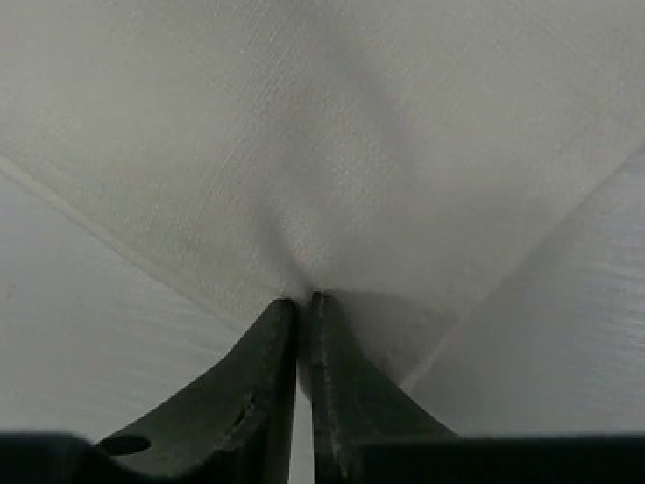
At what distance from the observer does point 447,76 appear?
0.431 ft

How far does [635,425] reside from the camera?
0.144m

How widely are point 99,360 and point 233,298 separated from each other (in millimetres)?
42

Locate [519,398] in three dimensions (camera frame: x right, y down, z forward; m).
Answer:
(0.042, 0.033, 0.148)

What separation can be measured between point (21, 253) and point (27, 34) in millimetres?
52

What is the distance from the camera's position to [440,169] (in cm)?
13.7

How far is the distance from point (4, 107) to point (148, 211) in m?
0.041

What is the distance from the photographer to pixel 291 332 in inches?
5.04

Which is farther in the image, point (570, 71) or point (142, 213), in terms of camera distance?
point (142, 213)

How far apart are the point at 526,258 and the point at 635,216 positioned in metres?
0.022

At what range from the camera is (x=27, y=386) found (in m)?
0.181

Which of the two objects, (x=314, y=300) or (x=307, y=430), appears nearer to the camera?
(x=307, y=430)

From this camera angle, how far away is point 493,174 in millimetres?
135

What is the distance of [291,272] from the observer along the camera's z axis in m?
0.152

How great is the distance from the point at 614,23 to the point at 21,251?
0.140m

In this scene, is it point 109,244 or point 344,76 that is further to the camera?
point 109,244

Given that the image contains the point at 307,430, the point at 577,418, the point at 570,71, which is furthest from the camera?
the point at 577,418

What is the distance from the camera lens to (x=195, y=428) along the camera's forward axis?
81 millimetres

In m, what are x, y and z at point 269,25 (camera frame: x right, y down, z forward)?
(-0.011, -0.043, 0.137)

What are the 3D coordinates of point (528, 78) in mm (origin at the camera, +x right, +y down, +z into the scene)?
(38, -31, 128)

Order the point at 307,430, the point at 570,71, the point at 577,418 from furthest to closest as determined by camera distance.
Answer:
the point at 577,418, the point at 570,71, the point at 307,430

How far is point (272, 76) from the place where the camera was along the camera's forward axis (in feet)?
0.458

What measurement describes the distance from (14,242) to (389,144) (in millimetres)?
95
